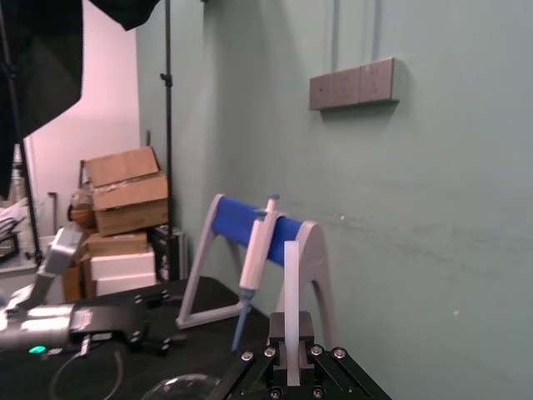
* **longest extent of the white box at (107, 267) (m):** 0.307
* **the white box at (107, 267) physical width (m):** 0.107
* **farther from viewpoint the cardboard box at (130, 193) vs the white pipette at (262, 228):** cardboard box
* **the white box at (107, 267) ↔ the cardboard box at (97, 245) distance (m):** 0.129
